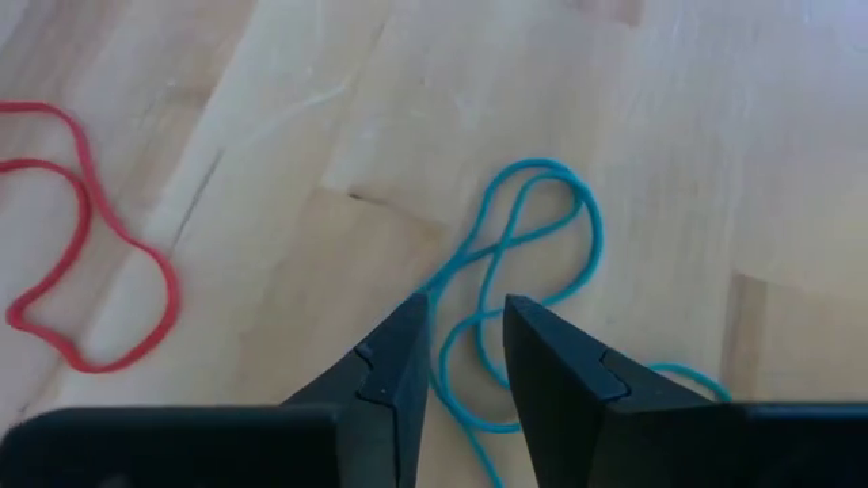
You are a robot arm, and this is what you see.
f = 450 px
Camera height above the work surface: 13.1 cm
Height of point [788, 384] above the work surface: 0.0 cm
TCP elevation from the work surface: 2.1 cm
